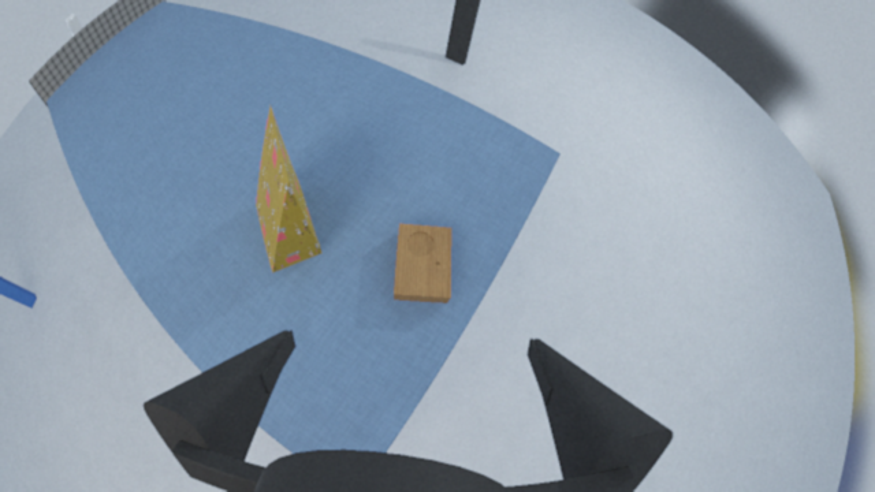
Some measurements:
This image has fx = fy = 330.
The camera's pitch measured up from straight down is 25 deg.
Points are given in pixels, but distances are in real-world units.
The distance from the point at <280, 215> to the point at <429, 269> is 16.5 cm.
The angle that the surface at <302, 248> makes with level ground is 90 deg.
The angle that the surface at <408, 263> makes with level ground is 1 deg.
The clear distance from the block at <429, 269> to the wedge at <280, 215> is 8.9 cm.
